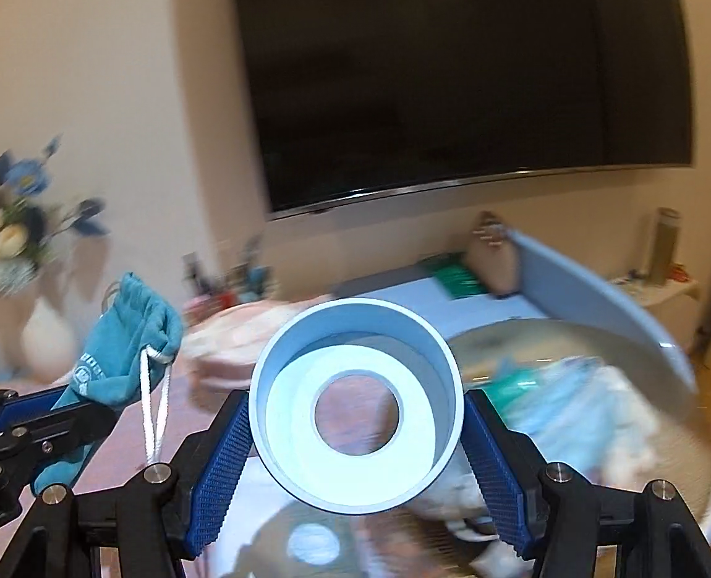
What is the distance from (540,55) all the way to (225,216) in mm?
531

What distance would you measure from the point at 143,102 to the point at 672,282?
4.250ft

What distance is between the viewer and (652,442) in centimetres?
20.9

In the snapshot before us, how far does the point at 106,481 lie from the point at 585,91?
2.761 feet

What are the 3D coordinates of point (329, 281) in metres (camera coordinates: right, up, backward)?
(-0.042, 0.012, -0.629)

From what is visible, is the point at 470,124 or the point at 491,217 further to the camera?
the point at 491,217

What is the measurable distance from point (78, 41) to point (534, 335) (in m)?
0.697

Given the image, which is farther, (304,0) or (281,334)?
(304,0)

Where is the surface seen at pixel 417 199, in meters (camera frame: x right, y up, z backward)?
(0.101, 0.146, -0.609)

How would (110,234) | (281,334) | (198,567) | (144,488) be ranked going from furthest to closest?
(110,234) → (198,567) → (281,334) → (144,488)

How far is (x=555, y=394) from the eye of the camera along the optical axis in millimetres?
202

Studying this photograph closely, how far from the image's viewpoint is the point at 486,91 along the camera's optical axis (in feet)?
1.475

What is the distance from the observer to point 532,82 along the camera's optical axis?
0.458m

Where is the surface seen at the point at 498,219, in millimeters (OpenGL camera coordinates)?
(211, 103, -533)

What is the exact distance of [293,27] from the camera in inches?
14.19

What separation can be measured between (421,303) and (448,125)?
256 mm

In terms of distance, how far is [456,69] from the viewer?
0.426m

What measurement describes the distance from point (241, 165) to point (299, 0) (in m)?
0.247

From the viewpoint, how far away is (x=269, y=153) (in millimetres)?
420

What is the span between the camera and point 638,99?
0.515m

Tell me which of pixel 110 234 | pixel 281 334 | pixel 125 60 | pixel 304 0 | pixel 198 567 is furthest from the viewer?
pixel 110 234

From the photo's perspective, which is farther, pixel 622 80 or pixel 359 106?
pixel 622 80

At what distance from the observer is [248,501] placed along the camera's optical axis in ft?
0.811
